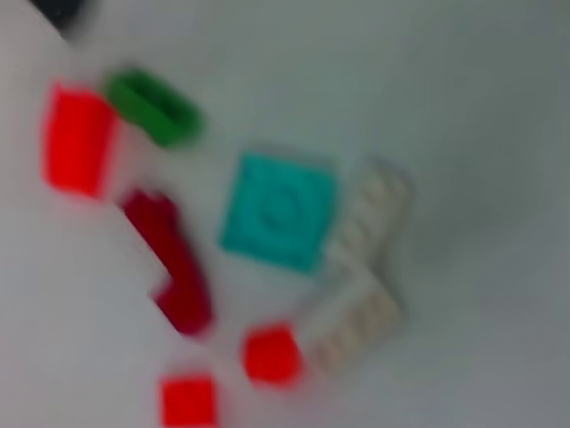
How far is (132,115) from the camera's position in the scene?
10.60 inches

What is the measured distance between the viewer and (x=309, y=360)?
0.819 feet

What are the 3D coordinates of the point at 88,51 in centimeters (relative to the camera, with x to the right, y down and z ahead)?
(-7.0, -5.7, 29.0)

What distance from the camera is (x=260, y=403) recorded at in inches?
10.04

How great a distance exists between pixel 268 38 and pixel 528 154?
95mm

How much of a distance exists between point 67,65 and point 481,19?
0.14 meters

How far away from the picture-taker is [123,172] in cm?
27.8

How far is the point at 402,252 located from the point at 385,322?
2.2 centimetres

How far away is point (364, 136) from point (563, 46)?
0.07m

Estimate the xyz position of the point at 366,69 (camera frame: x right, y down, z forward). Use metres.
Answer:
(0.027, -0.048, 0.268)

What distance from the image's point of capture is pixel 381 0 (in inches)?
10.66

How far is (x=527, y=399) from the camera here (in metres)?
0.24

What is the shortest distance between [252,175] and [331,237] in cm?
3.3

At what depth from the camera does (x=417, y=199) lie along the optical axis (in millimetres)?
256

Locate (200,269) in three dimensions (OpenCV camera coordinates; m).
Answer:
(-0.027, 0.018, 0.267)

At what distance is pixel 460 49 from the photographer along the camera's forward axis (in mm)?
262

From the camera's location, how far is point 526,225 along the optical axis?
248 millimetres

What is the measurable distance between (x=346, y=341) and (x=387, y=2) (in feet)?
0.37
